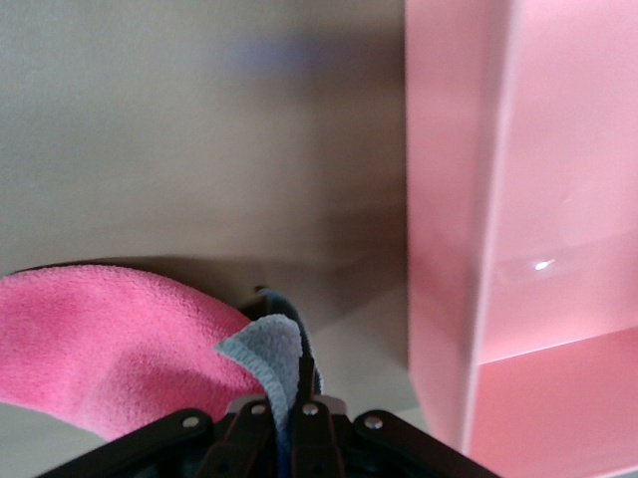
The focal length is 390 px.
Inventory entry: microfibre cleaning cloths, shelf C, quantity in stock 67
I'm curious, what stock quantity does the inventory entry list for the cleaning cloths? The entry lists 67 cleaning cloths in stock.
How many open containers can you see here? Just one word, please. One
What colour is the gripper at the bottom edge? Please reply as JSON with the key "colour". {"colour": "black"}
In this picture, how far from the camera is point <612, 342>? 335 millimetres
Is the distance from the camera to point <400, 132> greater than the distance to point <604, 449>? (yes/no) no
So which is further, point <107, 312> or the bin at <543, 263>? the bin at <543, 263>
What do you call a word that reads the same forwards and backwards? A palindrome
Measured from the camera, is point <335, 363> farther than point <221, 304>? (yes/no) yes
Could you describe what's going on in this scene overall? A gripper at the bottom of the view is at a piece of soft, fuzzy fabric, part of it bright and part of it greyish blue. To the right is a smooth, glossy open container, and behind everything is a plain, pale surface with soft shadows.
